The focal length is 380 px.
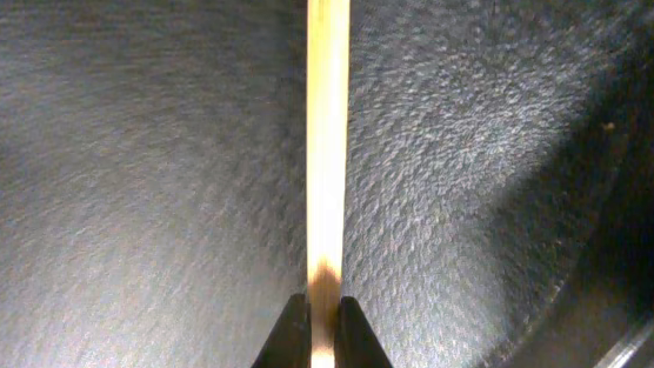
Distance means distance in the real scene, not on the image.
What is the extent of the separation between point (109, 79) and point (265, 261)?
0.183 ft

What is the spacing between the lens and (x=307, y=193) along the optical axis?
8.4 cm

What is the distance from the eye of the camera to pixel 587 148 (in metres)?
0.083

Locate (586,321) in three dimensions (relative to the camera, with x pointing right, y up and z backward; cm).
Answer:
(6.9, -3.7, -10.3)

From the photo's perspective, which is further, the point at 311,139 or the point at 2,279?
the point at 2,279

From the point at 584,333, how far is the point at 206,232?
0.104m

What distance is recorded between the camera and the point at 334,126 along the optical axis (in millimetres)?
78

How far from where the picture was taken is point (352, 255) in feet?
0.317

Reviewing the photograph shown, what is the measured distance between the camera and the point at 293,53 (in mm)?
73

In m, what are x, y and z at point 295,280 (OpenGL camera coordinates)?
(-0.008, -0.026, -0.103)

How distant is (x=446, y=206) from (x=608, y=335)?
6.0cm

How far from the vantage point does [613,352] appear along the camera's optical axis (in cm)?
10.2

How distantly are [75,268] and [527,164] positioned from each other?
117 millimetres

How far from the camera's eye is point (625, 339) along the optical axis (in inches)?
3.96

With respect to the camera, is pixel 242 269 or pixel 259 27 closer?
pixel 259 27

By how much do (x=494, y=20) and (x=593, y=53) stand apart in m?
0.023

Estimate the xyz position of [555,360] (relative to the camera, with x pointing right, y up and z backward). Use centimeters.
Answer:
(6.4, -4.9, -10.8)

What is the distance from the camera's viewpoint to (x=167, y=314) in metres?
0.109

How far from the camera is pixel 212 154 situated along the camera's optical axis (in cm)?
8.5

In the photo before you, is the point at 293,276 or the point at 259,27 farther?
the point at 293,276

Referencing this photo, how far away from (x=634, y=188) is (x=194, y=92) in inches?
3.96
